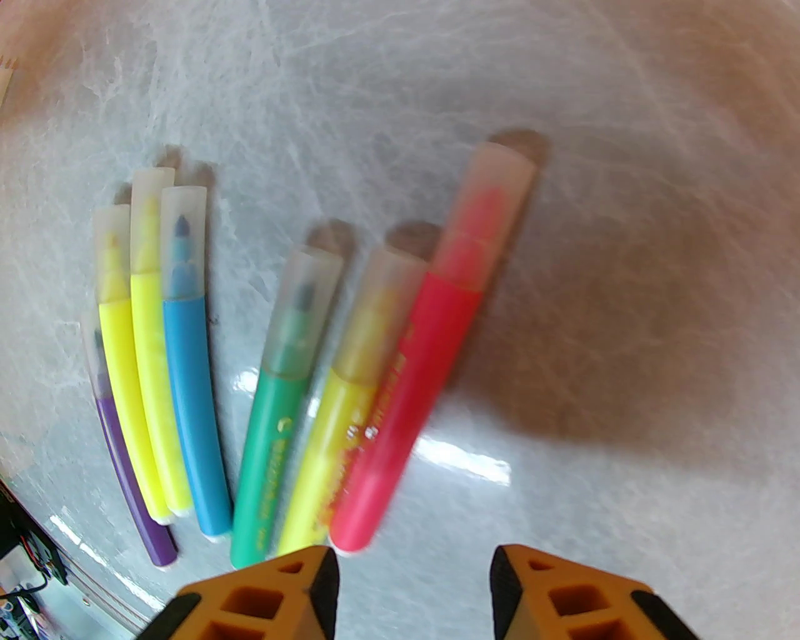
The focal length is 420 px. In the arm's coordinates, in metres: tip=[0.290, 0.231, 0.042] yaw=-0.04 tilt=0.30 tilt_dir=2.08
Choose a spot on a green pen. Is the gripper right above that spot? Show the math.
Green pen: at (312, 272)
Where the gripper would land: (432, 473)
Offset right in the image ≈ -0.031 m
Offset up in the image ≈ 0.062 m
Image right, in the arm's axes = (cos(yaw), sin(yaw)) = (cos(-0.04), sin(-0.04)) = (0.999, -0.040)
Image up, in the arm's axes = (-sin(yaw), cos(yaw)) = (0.040, 0.999)
Move = offset right × image right + offset up × image up = -0.031 × (0.999, -0.040) + 0.062 × (0.040, 0.999) = (-0.028, 0.063) m
Goal = tip + move = (0.290, 0.231) + (-0.028, 0.063) = (0.262, 0.294) m
Length of the move = √((-0.028)² + 0.063²) = 0.069 m
Lined up (within 0.02 m)? 0.069 ≥ 0.02, so no
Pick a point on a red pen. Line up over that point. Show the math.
Red pen: at (498, 180)
Where the gripper would land: (432, 473)
Offset right in the image ≈ 0.018 m
Offset up in the image ≈ 0.086 m
Image right, in the arm's axes = (cos(yaw), sin(yaw)) = (cos(-0.04), sin(-0.04)) = (0.999, -0.040)
Image up, in the arm's axes = (-sin(yaw), cos(yaw)) = (0.040, 0.999)
Move = offset right × image right + offset up × image up = 0.018 × (0.999, -0.040) + 0.086 × (0.040, 0.999) = (0.021, 0.085) m
Goal = tip + move = (0.290, 0.231) + (0.021, 0.085) = (0.311, 0.316) m
Length of the move = √(0.021² + 0.085²) = 0.088 m
Lined up before the move (within 0.02 m)? 0.088 ≥ 0.02, so no
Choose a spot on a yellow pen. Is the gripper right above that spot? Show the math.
Yellow pen: at (148, 180)
Where the gripper would land: (432, 473)
Offset right in the image ≈ -0.091 m
Offset up in the image ≈ 0.096 m
Image right, in the arm's axes = (cos(yaw), sin(yaw)) = (cos(-0.04), sin(-0.04)) = (0.999, -0.040)
Image up, in the arm's axes = (-sin(yaw), cos(yaw)) = (0.040, 0.999)
Move = offset right × image right + offset up × image up = -0.091 × (0.999, -0.040) + 0.096 × (0.040, 0.999) = (-0.087, 0.100) m
Goal = tip + move = (0.290, 0.231) + (-0.087, 0.100) = (0.203, 0.331) m
Length of the move = √((-0.087)² + 0.100²) = 0.133 m
Lined up (within 0.02 m)? 0.133 ≥ 0.02, so no
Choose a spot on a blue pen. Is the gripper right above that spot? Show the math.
Blue pen: at (182, 205)
Where the gripper would land: (432, 473)
Offset right in the image ≈ -0.076 m
Offset up in the image ≈ 0.085 m
Image right, in the arm's axes = (cos(yaw), sin(yaw)) = (cos(-0.04), sin(-0.04)) = (0.999, -0.040)
Image up, in the arm's axes = (-sin(yaw), cos(yaw)) = (0.040, 0.999)
Move = offset right × image right + offset up × image up = -0.076 × (0.999, -0.040) + 0.085 × (0.040, 0.999) = (-0.073, 0.088) m
Goal = tip + move = (0.290, 0.231) + (-0.073, 0.088) = (0.217, 0.319) m
Length of the move = √((-0.073)² + 0.088²) = 0.114 m
Lined up (within 0.02 m)? 0.114 ≥ 0.02, so no
